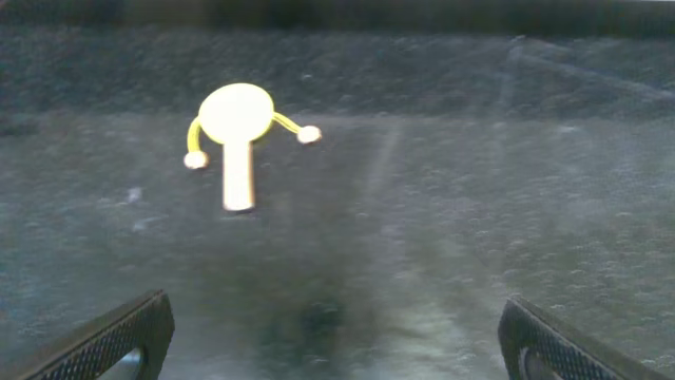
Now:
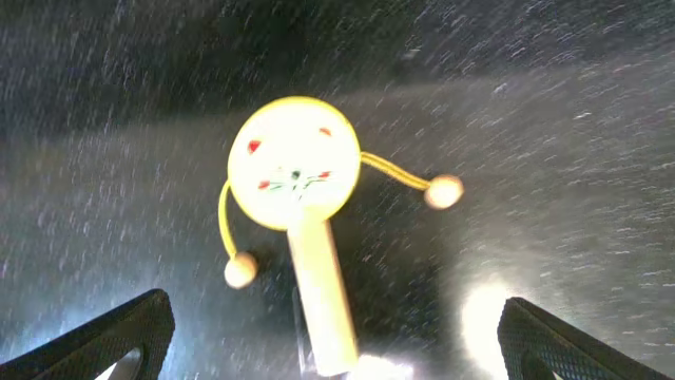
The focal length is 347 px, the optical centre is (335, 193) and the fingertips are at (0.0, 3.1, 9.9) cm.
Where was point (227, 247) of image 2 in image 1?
[191, 148]
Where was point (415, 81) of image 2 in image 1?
[304, 90]
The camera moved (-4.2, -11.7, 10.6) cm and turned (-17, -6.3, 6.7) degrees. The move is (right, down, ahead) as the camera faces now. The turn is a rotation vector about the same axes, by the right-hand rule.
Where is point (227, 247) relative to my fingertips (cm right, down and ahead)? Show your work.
In image 1: (191, 148)
Lens distortion: small
Corrected for the turn = (191, 148) rotated by (17, 6.3, -6.7) degrees = (214, 57)
Shift in y = 57 - 247 = -190 px
Pixels from centre = 57 - 193 = -136 px
Depth = (focal length * move down - pixels from centre * move ahead) / shift = (347 * (-11.7) - (-136) * 10.6) / (-190) = (-4059.9 - (-1441.6)) / (-190) = -2618.3 / (-190) = 13.8 cm
Right of the camera = (x - centre x) * depth / focal length = (227 - 335) * 13.8 / 347 = -4.3 cm
Down from the camera = (y - centre y) * depth / focal length = (247 - 193) * 13.8 / 347 = 2.1 cm
Offset = (right, down, depth) - fingertips = (-4.3, 2.1, 13.8) - (0.0, 3.1, 9.9) = (-4.3, -1.0, 3.9) cm
Between the fingers? no
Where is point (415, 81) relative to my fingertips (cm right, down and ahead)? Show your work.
In image 1: (304, 90)
Lens distortion: small
Corrected for the turn = (304, 90) rotated by (17, 6.3, -6.7) degrees = (321, -33)
Shift in y = -33 - 81 = -114 px
Pixels from centre = -33 - 193 = -226 px
Depth = (focal length * move down - pixels from centre * move ahead) / shift = (347 * (-11.7) - (-226) * 10.6) / (-114) = (-4059.9 - (-2395.6)) / (-114) = -1664.3 / (-114) = 14.6 cm
Right of the camera = (x - centre x) * depth / focal length = (415 - 335) * 14.6 / 347 = 3.4 cm
Down from the camera = (y - centre y) * depth / focal length = (81 - 193) * 14.6 / 347 = -4.7 cm
Offset = (right, down, depth) - fingertips = (3.4, -4.7, 14.6) - (0.0, 3.1, 9.9) = (3.4, -7.8, 4.7) cm
Between the fingers? no
